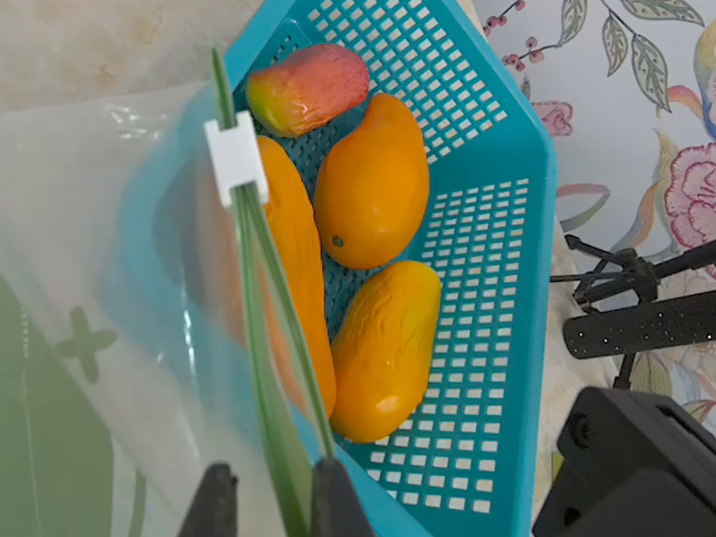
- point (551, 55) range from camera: 81.9 centimeters
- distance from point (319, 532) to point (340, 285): 37.7 centimeters
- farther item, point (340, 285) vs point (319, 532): point (340, 285)
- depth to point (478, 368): 43.6 centimeters
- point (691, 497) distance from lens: 13.9 centimeters
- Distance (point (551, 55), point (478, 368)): 52.5 centimeters
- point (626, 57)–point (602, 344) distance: 32.6 centimeters
